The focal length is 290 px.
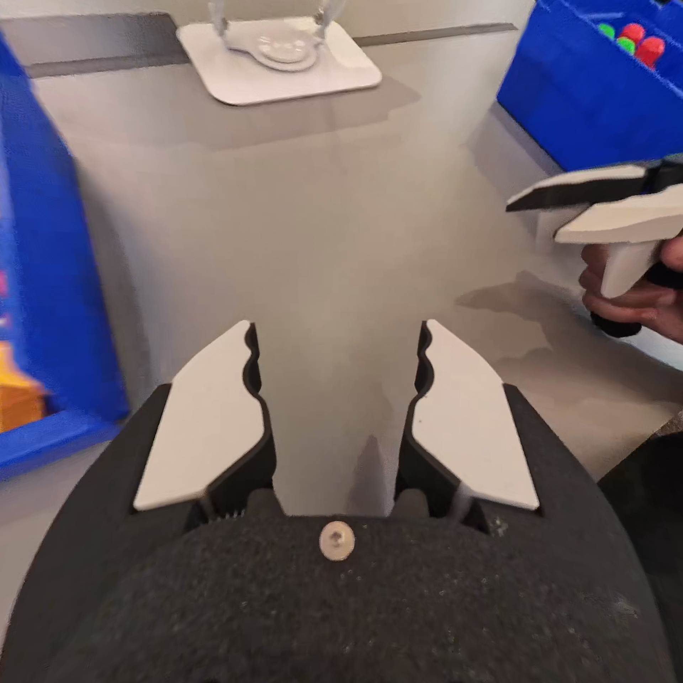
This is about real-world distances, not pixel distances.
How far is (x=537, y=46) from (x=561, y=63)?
0.04 meters

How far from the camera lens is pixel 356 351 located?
0.23 metres

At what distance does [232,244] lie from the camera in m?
0.25

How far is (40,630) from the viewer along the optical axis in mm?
43

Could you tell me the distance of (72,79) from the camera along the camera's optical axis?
30.5 centimetres

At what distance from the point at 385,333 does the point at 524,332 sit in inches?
5.13

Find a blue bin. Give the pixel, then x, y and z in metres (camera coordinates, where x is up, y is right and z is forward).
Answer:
(591,96), at (0.264, 0.269, 0.308)

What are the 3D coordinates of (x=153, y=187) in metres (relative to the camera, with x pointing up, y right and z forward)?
(0.143, -0.174, 0.266)

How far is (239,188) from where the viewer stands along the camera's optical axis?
0.28 m

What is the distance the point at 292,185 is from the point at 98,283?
191 millimetres

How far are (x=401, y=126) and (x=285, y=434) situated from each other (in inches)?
15.04

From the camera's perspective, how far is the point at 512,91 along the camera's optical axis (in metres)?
0.38

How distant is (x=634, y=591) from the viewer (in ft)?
0.15

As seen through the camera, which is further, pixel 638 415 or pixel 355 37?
pixel 355 37

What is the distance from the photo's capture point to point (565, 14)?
30.1 centimetres

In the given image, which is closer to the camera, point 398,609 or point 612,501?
point 398,609

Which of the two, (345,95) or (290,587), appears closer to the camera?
(290,587)

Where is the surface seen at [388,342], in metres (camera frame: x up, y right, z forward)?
(-0.001, 0.039, 0.238)
